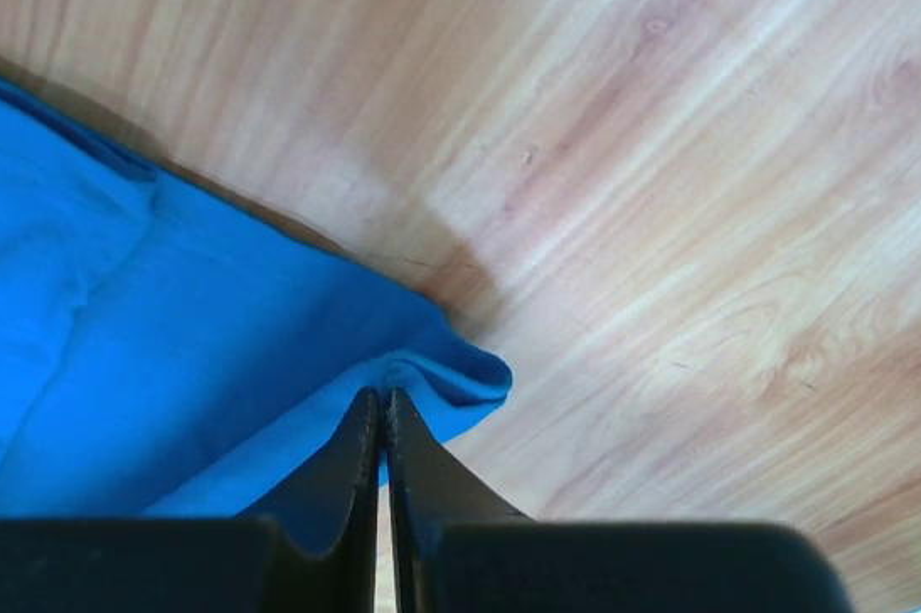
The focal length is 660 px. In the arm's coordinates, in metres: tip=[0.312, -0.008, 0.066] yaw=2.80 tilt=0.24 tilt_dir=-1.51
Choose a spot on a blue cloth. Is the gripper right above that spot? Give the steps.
Blue cloth: pixel (91, 339)
Going straight down, the gripper lands at: (401, 291)
Error right in the image ≈ -0.096 m
Error up in the image ≈ -0.020 m
Image right, in the arm's axes = (cos(yaw), sin(yaw)) = (cos(2.80), sin(2.80)) = (-0.942, 0.335)
Image up, in the arm's axes = (-sin(yaw), cos(yaw)) = (-0.335, -0.942)
Move = error right · image right + error up · image up = -0.096 · (-0.942, 0.335) + (-0.020) · (-0.335, -0.942) = (0.097, -0.013) m
New position = tip + move = (0.312, -0.008) + (0.097, -0.013) = (0.409, -0.021) m
Length of the move = √(0.097² + (-0.013)²) = 0.098 m
Lined up (within 0.02 m)? 0.098 ≥ 0.02, so no
